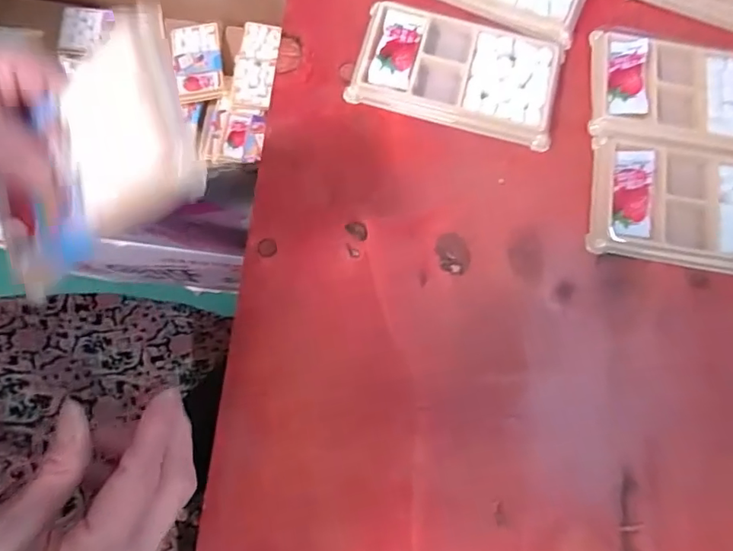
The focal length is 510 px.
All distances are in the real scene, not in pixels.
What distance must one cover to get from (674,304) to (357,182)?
21.1cm

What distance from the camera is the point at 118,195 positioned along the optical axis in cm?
21.0

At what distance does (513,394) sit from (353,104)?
21.0 cm

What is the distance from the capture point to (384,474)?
0.938 ft

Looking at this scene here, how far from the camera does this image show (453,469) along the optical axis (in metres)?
0.289

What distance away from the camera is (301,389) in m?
0.292

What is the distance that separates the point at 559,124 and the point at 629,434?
0.199m

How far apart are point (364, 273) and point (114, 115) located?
0.525 feet

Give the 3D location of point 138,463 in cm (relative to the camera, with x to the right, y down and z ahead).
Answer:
(-9.7, 8.0, 22.5)

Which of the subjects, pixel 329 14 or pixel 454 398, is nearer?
pixel 454 398

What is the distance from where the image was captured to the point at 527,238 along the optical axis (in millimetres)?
318

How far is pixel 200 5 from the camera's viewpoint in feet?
2.599

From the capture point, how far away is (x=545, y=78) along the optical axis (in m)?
0.330

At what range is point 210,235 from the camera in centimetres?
55.3

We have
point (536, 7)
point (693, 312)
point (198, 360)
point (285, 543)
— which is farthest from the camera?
point (198, 360)

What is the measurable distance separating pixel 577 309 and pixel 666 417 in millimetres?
76

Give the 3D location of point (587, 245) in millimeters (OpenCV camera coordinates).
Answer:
(140, -20, 317)

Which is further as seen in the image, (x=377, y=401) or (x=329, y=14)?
(x=329, y=14)

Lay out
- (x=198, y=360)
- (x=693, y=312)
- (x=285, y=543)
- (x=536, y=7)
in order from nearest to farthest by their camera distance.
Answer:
(x=285, y=543)
(x=693, y=312)
(x=536, y=7)
(x=198, y=360)

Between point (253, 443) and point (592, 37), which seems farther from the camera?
point (592, 37)

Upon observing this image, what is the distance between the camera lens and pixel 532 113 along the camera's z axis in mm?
325

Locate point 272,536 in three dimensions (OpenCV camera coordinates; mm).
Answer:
(-49, 135, 275)

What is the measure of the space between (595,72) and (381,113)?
0.500 feet
